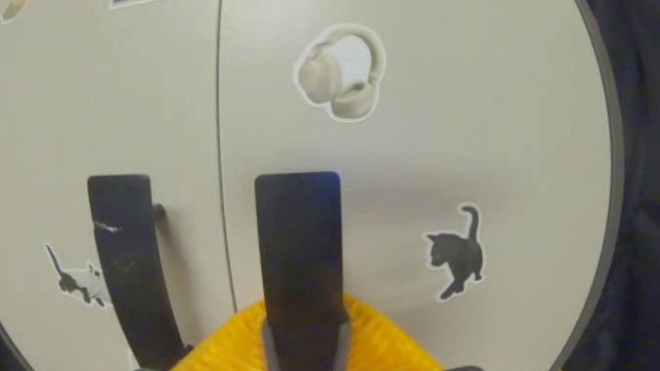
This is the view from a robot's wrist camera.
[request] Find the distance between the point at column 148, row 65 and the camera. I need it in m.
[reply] approx. 0.135 metres
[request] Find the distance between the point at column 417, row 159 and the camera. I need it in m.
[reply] approx. 0.156 metres
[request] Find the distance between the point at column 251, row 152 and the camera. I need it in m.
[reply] approx. 0.147 metres
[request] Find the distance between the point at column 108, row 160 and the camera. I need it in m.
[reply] approx. 0.138 metres
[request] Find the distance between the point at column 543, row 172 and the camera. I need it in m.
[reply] approx. 0.163 metres
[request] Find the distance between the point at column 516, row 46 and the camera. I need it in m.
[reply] approx. 0.153 metres
